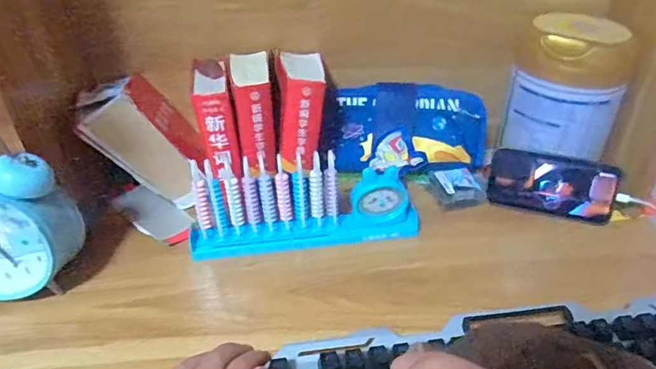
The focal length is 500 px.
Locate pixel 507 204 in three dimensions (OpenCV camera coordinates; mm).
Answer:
(223, 24, 596)

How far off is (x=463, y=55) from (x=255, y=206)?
33.5 cm

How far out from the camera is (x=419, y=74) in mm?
657

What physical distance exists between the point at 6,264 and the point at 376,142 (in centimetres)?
40.4

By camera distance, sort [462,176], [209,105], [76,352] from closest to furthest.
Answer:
1. [76,352]
2. [209,105]
3. [462,176]

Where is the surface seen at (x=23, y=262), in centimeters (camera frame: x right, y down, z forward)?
(-27.5, 7.3, 48.2)

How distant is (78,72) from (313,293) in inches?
14.19

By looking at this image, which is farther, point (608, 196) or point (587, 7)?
point (587, 7)

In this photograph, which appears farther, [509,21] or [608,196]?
[509,21]

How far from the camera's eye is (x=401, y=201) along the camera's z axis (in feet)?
1.780

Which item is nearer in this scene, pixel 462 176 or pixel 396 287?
pixel 396 287

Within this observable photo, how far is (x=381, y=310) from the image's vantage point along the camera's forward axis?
1.535ft

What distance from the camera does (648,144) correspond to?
22.60 inches

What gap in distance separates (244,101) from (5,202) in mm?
231

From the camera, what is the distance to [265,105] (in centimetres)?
54.6

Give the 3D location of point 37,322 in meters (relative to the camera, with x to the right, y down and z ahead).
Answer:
(-0.267, 0.129, 0.485)

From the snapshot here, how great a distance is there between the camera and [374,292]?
489 mm

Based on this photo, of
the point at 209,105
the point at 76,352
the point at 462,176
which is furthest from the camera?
the point at 462,176

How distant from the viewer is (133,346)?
0.446m

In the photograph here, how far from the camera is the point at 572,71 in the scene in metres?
0.512

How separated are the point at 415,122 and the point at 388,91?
5.2 centimetres

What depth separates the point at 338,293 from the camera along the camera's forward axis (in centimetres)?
49.4

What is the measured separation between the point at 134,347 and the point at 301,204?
0.210 meters
